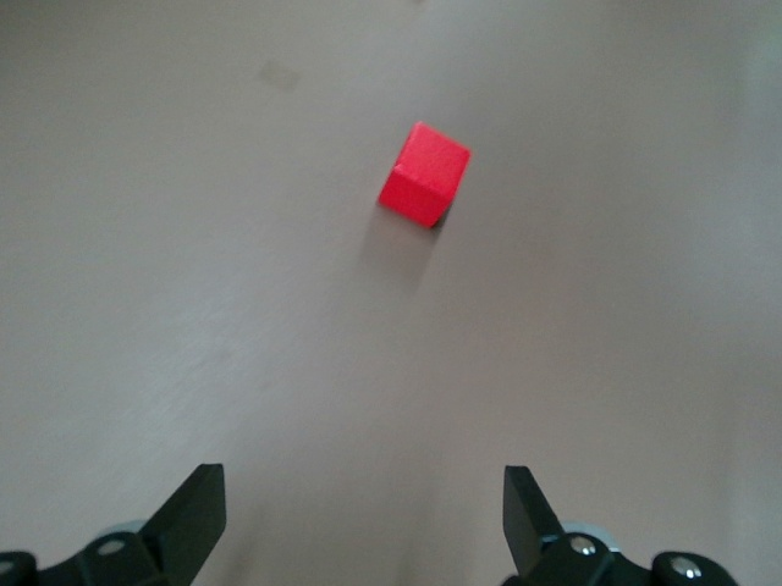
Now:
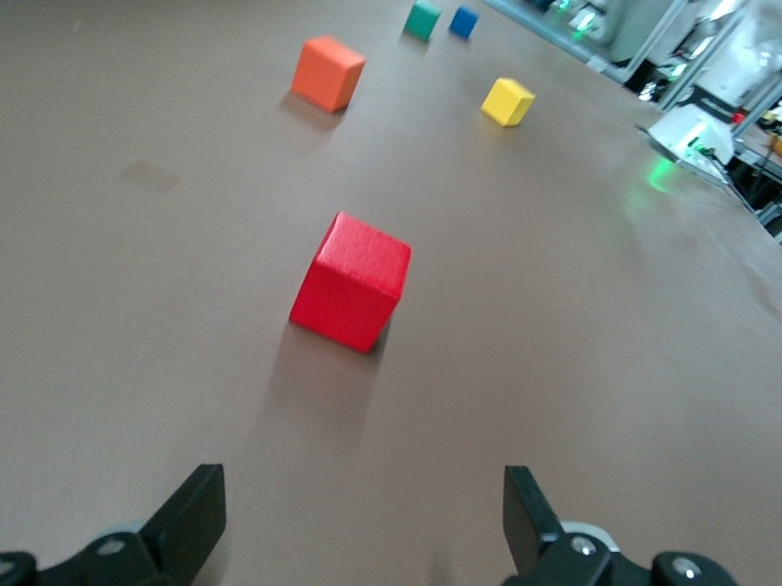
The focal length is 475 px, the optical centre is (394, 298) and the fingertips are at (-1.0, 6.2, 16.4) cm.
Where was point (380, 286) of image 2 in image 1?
[439, 188]
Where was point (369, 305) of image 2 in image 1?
[431, 200]
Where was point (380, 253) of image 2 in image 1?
[443, 160]
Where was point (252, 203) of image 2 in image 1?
[354, 96]
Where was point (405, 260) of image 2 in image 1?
[462, 165]
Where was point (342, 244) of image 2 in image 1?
[415, 153]
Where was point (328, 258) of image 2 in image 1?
[403, 166]
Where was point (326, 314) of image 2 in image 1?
[402, 201]
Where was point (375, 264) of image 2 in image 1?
[438, 170]
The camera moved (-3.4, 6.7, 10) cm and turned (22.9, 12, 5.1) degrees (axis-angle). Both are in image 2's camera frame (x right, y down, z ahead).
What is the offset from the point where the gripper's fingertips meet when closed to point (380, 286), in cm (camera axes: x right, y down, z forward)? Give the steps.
Same point in image 1: (439, 188)
Lens distortion: small
Without the rotation = (439, 188) rotated by (-22.9, -12, -5.1) degrees = (337, 382)
Disparity in y = 382 - 286 = 96 px
Pixels from centre = 382 - 298 = 84 px
Depth = (focal length × move down - pixels from centre × move ahead) / disparity = (475 × 6.7 - 84 × 10) / 96 = (3182.5 - 840) / 96 = 2342.5 / 96 = 24.4 cm
Right of the camera = (x - centre x) × depth / focal length = (380 - 394) × 24.4 / 475 = -0.7 cm
Down from the camera = (y - centre y) × depth / focal length = (286 - 298) × 24.4 / 475 = -0.6 cm
Offset = (right, down, depth) - fingertips = (-0.7, -0.6, 24.4) - (-1.0, 6.2, 16.4) = (0.3, -6.8, 8.0) cm
Is that point where the fingertips would close? no
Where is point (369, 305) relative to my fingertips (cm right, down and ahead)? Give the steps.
Same point in image 1: (431, 200)
Lens distortion: small
Without the rotation = (431, 200) rotated by (-22.9, -12, -5.1) degrees = (330, 394)
Disparity in y = 394 - 305 = 89 px
Pixels from centre = 394 - 298 = 96 px
Depth = (focal length × move down - pixels from centre × move ahead) / disparity = (475 × 6.7 - 96 × 10) / 89 = (3182.5 - 960) / 89 = 2222.5 / 89 = 25.0 cm
Right of the camera = (x - centre x) × depth / focal length = (369 - 394) × 25.0 / 475 = -1.3 cm
Down from the camera = (y - centre y) × depth / focal length = (305 - 298) × 25.0 / 475 = 0.4 cm
Offset = (right, down, depth) - fingertips = (-1.3, 0.4, 25.0) - (-1.0, 6.2, 16.4) = (-0.3, -5.8, 8.6) cm
Is that point where the fingertips would close? no
